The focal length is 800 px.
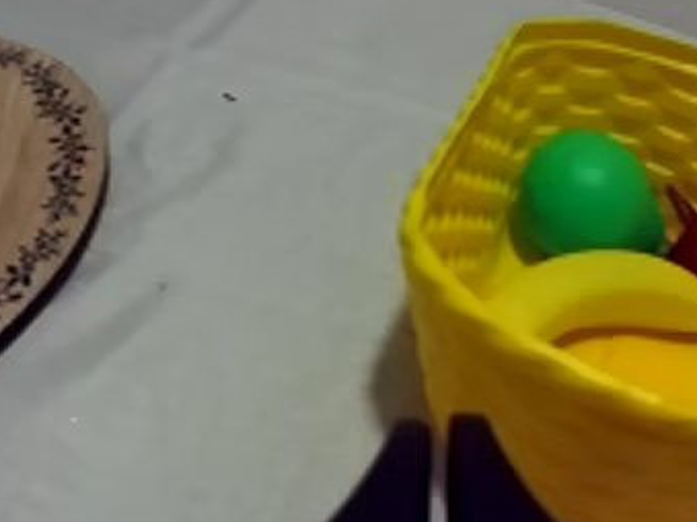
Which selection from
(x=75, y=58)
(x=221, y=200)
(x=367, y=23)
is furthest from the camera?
(x=367, y=23)

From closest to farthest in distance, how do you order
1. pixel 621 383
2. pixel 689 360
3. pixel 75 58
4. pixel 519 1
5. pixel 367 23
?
pixel 621 383 → pixel 689 360 → pixel 75 58 → pixel 367 23 → pixel 519 1

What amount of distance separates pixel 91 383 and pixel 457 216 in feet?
0.531

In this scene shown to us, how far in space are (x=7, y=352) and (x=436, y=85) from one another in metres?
0.297

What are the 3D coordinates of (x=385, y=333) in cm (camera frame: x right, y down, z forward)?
(1.6, 3.1, 34.3)

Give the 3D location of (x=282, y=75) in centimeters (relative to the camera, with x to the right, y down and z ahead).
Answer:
(-4.1, -11.2, 47.4)

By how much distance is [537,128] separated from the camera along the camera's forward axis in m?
0.370

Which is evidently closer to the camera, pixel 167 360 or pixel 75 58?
pixel 167 360

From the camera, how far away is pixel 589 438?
220 mm

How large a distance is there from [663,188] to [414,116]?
149 millimetres

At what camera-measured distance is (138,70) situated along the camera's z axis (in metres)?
0.465

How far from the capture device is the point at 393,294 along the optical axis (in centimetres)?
36.0

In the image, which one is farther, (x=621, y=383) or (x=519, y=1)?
(x=519, y=1)

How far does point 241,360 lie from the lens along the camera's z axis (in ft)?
1.072

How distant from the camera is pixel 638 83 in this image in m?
0.362

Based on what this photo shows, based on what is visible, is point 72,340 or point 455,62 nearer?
point 72,340

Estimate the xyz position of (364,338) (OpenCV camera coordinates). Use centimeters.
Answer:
(0.7, 3.3, 34.1)

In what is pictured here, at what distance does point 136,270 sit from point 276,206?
0.078m

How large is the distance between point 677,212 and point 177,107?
277 millimetres

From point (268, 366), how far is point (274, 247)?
0.225 ft

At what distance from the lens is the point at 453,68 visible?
0.499 metres

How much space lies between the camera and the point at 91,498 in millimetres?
276

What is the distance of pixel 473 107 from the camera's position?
0.953ft
